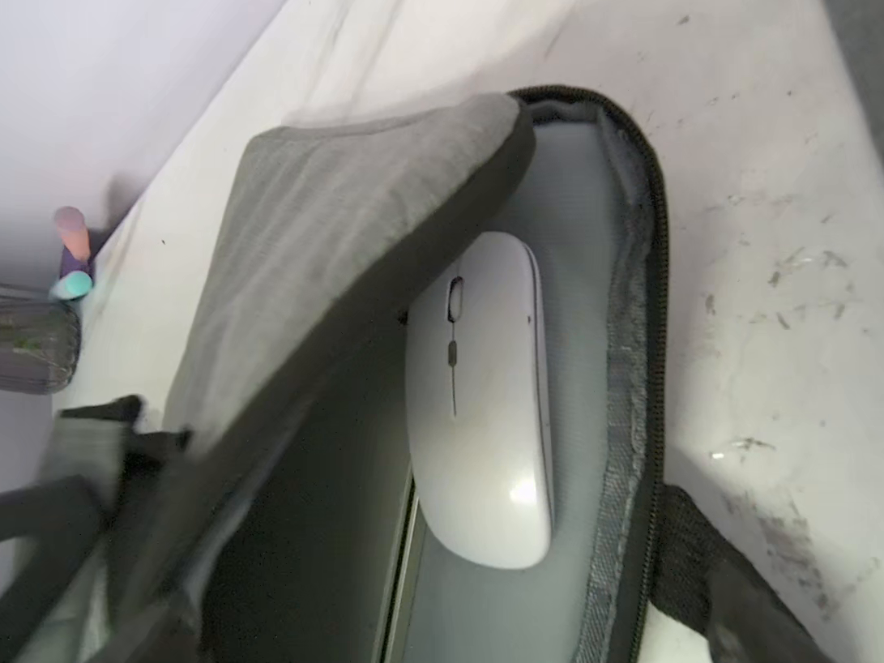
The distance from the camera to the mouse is 19.2cm.
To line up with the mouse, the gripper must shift right.
